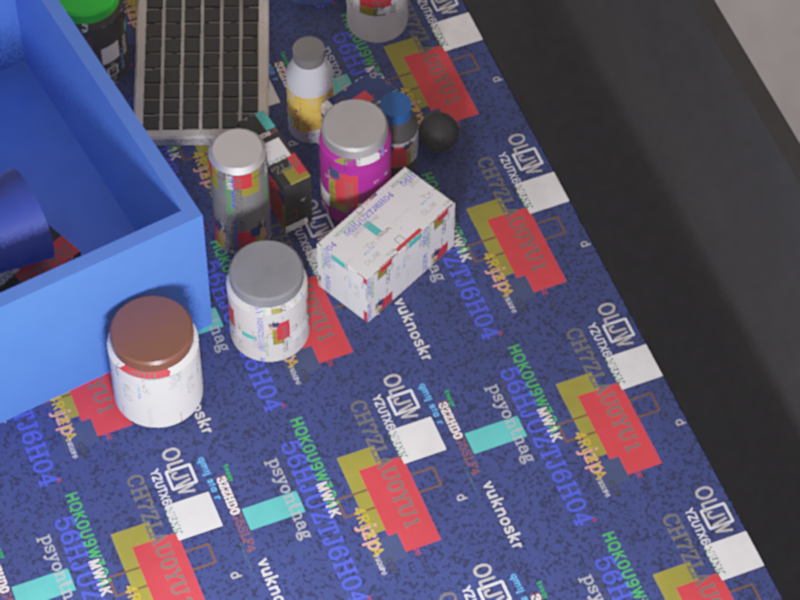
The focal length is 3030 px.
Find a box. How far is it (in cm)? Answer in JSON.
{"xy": [283, 175], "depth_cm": 280.6}
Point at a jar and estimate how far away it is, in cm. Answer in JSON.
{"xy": [353, 156], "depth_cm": 277.1}
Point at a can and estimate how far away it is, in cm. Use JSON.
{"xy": [239, 189], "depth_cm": 275.2}
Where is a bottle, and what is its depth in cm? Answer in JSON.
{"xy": [401, 131], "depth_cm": 284.3}
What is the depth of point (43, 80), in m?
2.935
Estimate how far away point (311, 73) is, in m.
2.842
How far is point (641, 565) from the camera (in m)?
2.653
